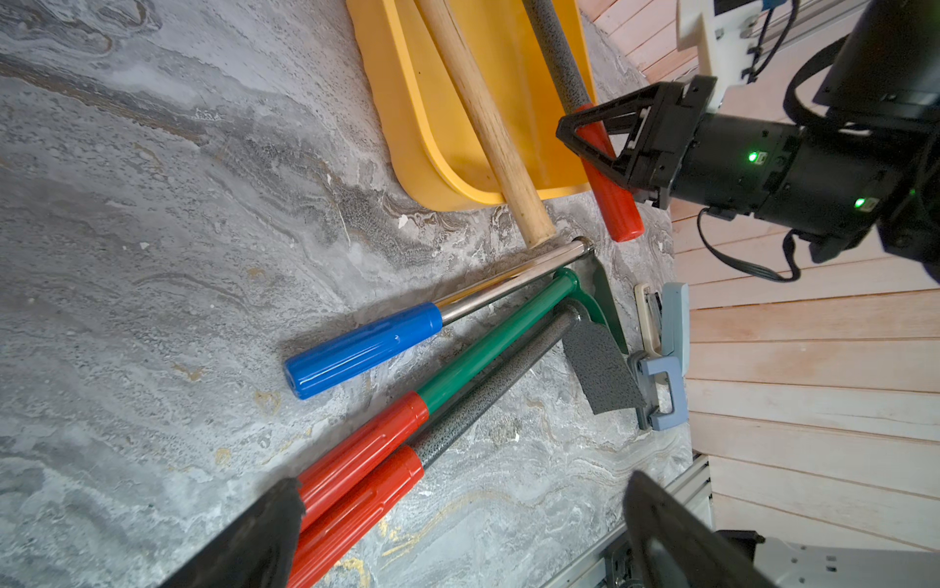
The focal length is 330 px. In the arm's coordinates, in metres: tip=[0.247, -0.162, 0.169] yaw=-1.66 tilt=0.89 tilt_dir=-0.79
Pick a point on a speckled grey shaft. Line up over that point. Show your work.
Speckled grey shaft: pixel (432, 442)
Going straight down, the gripper lands at: (311, 417)
Error right in the picture ≈ 0.080 m
Error up in the picture ≈ -0.021 m
Picture right, in the arm's axes = (cos(yaw), sin(yaw)) = (cos(-1.66), sin(-1.66)) = (-0.089, -0.996)
Picture up, in the arm's axes = (-sin(yaw), cos(yaw)) = (0.996, -0.089)
Move = error right × picture right + error up × picture up = 0.080 × (-0.089, -0.996) + (-0.021) × (0.996, -0.089) = (-0.028, -0.078) m
Goal = tip + move = (0.247, -0.162) + (-0.028, -0.078) = (0.219, -0.240) m
Distance to move = √((-0.028)² + (-0.078)²) = 0.083 m
Lined up to begin with (within 0.02 m)? 0.083 ≥ 0.02, so no
